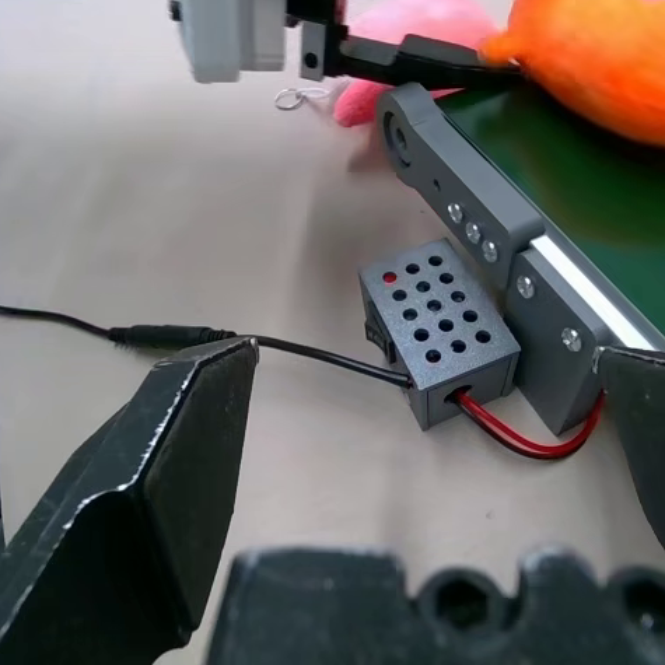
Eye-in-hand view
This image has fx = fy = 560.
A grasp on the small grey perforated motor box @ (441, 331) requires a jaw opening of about 4cm.
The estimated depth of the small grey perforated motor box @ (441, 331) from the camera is 20cm.
